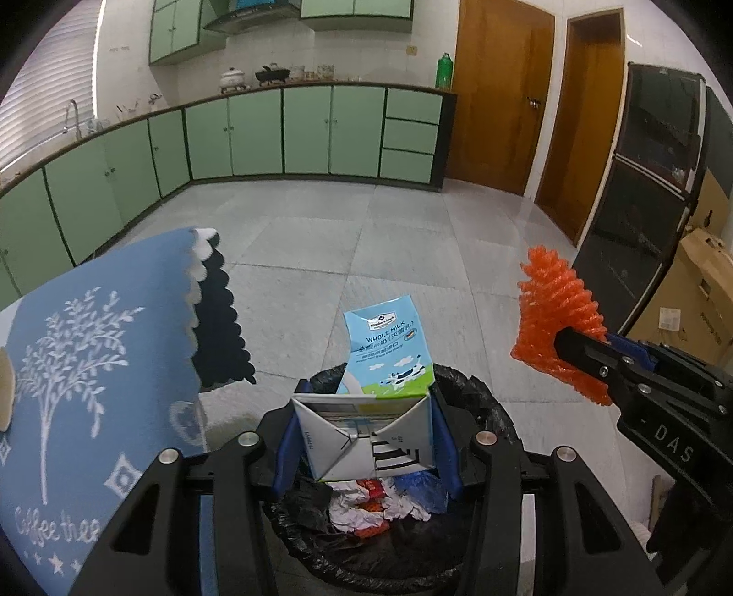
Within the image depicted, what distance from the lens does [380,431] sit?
9.3cm

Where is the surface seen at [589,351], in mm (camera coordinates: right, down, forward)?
(110, 19, 106)

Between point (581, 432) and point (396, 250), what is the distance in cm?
102.9

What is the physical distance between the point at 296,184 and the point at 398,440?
2.077 m

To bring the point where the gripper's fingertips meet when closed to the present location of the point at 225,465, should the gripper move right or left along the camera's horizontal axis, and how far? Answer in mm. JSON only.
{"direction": "left", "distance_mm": 38}

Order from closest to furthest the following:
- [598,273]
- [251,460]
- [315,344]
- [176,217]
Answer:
[251,460], [315,344], [598,273], [176,217]

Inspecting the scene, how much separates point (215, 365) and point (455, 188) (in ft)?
7.077

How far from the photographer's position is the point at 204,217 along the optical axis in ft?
4.751

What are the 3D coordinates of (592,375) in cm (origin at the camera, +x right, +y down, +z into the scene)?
(11.2, 3.1, 10.3)

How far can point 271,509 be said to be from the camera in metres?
0.248

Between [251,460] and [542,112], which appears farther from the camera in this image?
[542,112]

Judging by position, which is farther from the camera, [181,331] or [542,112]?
[542,112]

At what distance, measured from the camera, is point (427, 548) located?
0.312 metres

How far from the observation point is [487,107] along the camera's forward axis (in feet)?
5.753

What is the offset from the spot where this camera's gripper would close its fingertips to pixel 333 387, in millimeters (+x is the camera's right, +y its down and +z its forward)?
(-48, 73, 261)

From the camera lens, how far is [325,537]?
0.273 meters

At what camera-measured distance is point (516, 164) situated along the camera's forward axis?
6.752 ft

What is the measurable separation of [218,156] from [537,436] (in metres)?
2.606

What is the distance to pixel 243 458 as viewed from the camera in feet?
0.213

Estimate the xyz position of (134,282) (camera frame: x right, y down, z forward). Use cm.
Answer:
(-22.5, -2.9, 20.2)

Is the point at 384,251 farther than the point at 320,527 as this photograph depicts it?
Yes

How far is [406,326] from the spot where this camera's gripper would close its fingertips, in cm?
4.6

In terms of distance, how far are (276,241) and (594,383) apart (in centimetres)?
130.3

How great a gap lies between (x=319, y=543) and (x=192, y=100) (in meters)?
3.308

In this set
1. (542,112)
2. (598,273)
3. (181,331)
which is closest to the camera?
(181,331)

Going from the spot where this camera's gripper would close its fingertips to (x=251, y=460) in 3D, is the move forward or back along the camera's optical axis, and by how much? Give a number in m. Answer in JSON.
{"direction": "back", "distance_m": 0.064}

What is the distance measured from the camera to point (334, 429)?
0.296 feet
